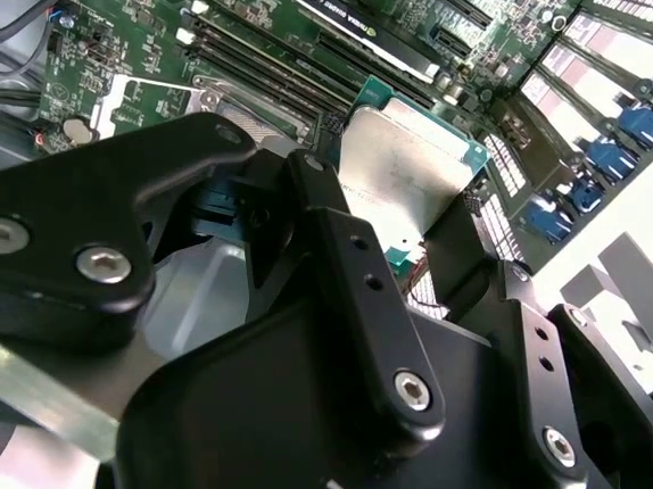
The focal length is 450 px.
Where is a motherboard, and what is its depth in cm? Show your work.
Location: (142, 56)
Opposite edges: (47, 68), (528, 68)
Size in the image = 528 - 47 = 481 px
Physical size ≈ 33.1 cm
Depth = focal length · physical size / size in the image = 450 · 33.1 / 481 = 31.0 cm
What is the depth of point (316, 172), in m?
0.111
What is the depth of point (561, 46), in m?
0.281
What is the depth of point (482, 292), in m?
0.128
